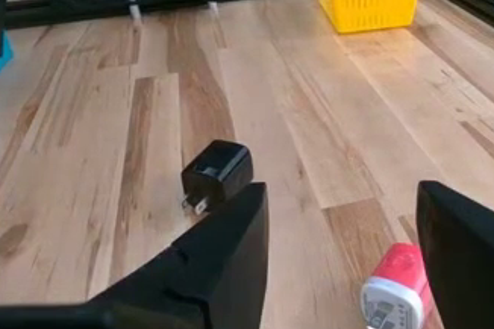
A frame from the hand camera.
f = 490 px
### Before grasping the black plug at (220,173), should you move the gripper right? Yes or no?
no

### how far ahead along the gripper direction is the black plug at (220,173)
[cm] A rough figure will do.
18

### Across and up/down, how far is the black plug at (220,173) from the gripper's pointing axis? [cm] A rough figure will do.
6 left, 9 down

